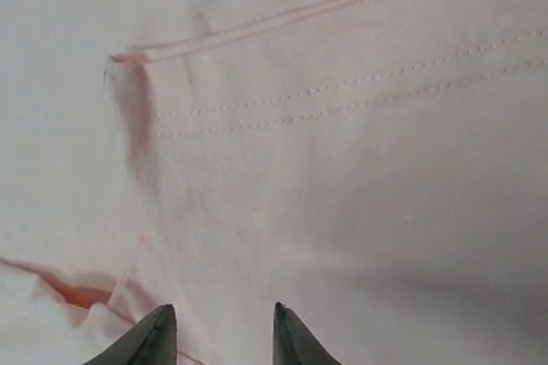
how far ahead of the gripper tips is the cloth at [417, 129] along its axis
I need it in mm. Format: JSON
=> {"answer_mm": 44}
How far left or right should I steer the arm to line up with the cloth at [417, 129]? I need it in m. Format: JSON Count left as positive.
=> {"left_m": -0.052}
